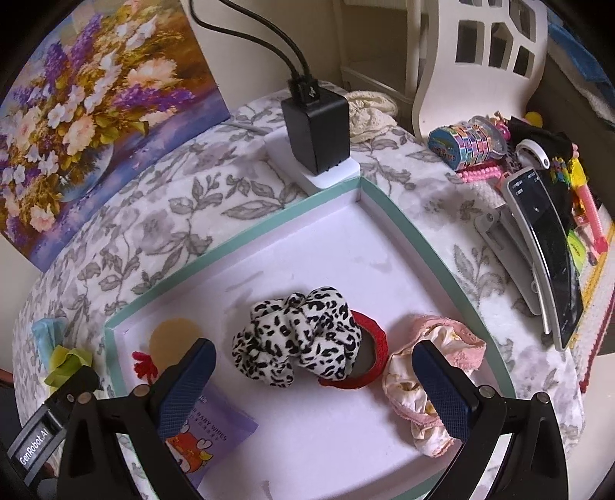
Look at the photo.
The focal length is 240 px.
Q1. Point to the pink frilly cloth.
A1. x=399, y=383

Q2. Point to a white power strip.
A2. x=339, y=176

